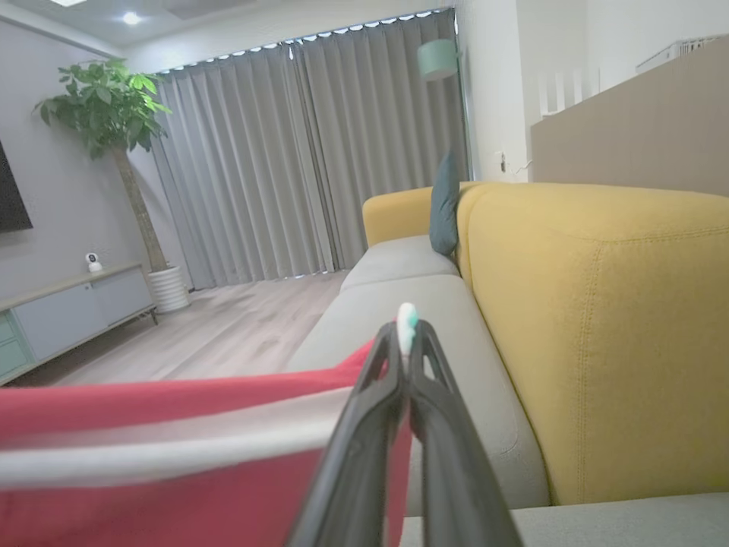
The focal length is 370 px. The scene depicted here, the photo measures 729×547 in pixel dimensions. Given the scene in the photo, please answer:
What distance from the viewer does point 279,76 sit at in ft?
11.676

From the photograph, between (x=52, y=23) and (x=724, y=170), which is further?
(x=52, y=23)

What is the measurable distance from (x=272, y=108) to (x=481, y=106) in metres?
1.964

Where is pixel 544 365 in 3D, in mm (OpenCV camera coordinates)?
(271, 138, 532)

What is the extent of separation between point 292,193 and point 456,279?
8.650 ft

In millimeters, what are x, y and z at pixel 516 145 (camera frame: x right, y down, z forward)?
(724, -610, 1763)

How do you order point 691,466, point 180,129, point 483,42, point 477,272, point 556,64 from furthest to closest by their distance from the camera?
point 180,129
point 483,42
point 556,64
point 477,272
point 691,466

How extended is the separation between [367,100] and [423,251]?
2092 millimetres

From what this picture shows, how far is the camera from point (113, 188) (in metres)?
3.277

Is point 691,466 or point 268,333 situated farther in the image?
point 268,333

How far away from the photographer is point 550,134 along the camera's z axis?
4.415ft

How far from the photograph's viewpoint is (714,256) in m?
0.376

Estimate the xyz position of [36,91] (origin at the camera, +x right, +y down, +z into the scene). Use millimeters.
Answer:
(-2223, -1231, 2754)

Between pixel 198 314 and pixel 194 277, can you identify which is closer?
pixel 198 314

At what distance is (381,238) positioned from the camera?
2891 millimetres

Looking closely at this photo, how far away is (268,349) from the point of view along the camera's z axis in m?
2.081

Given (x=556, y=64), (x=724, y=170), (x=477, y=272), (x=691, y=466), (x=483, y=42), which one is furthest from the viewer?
(x=483, y=42)

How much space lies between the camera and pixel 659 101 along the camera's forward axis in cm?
68.1

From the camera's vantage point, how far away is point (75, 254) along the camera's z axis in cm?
285.4

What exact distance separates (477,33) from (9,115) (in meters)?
2.996

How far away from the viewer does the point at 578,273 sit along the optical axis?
0.442 metres

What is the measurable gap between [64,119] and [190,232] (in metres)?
1.359

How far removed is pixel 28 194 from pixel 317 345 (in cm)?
265.3
